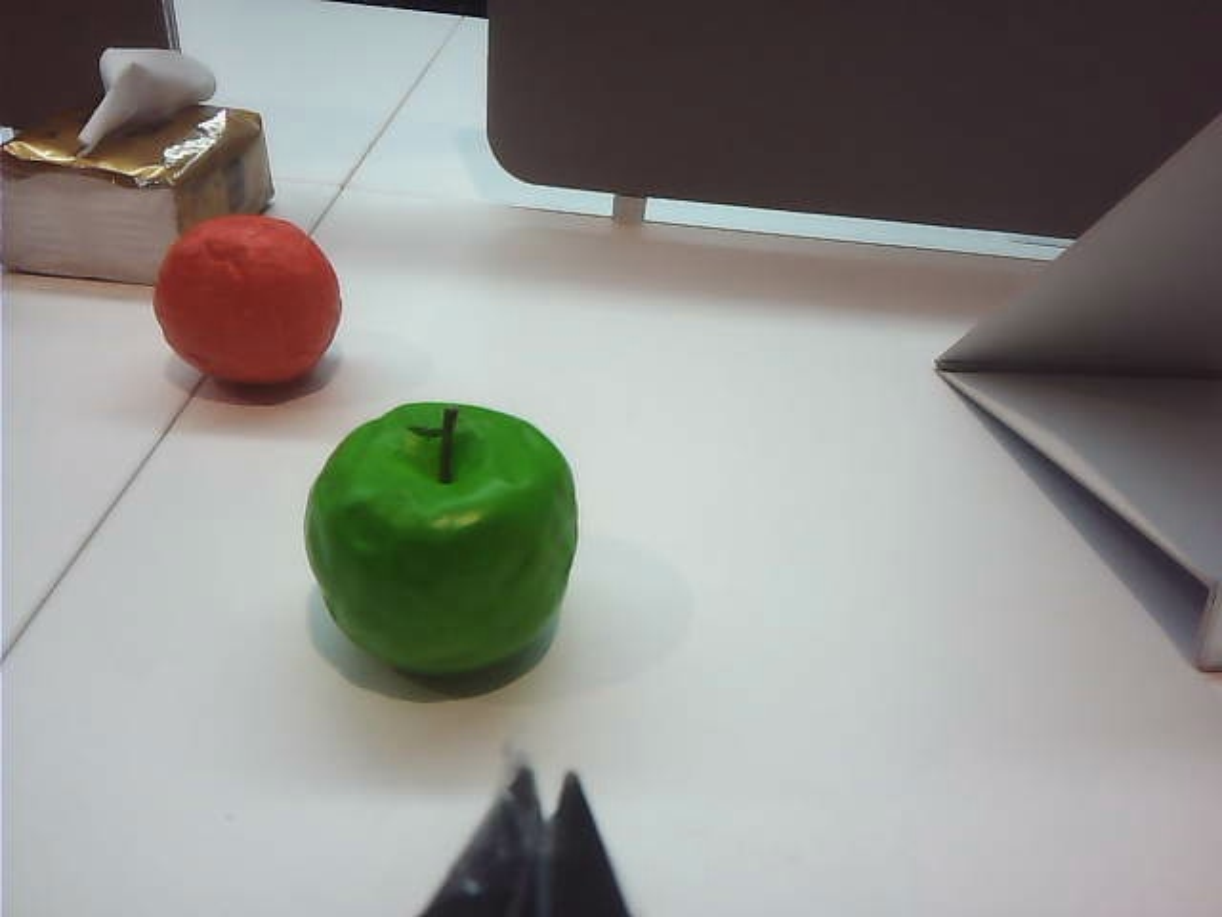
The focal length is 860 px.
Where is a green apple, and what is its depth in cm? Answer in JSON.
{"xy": [443, 539], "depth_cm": 23.3}
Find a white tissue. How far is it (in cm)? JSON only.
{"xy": [147, 81], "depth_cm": 46.6}
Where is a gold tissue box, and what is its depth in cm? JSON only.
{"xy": [125, 180], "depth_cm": 43.0}
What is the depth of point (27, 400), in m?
0.367
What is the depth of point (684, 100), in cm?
57.3
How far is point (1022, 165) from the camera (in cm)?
60.9
